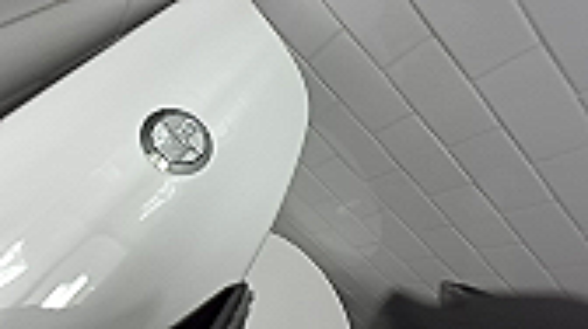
Q: What's the round flush button's width? (Unit: centimetres)
A: That'd be about 5.6 centimetres.
Q: If I drew a straight line from the lid to the round flush button, how long would it be? (Unit: centimetres)
A: Approximately 54.8 centimetres.
Q: Is the round flush button nearer to the camera than the lid, or the other way round?
A: The round flush button is nearer.
